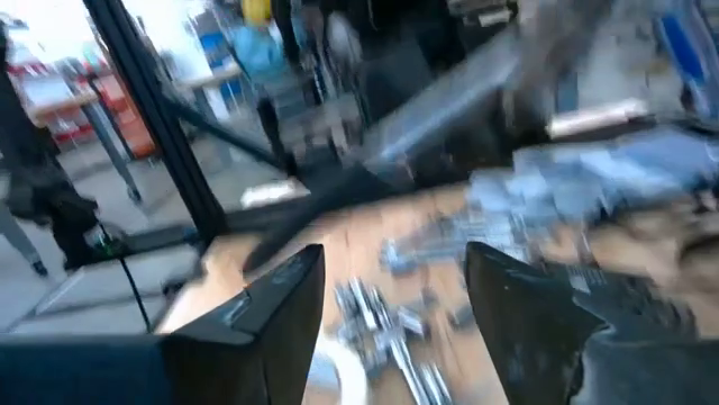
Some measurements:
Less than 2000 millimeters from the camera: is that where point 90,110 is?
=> no
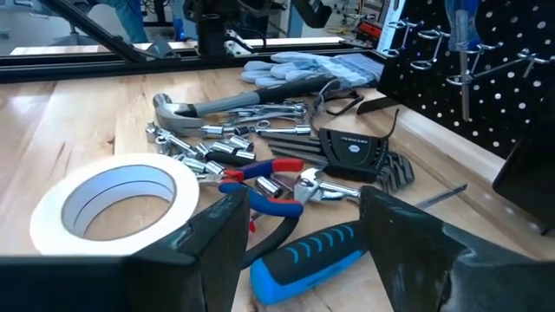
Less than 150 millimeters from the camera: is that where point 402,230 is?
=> yes
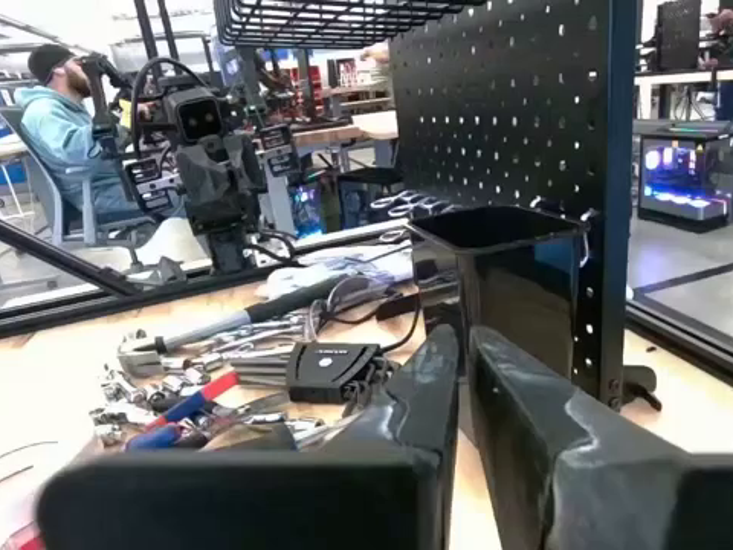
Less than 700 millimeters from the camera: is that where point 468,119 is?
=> yes
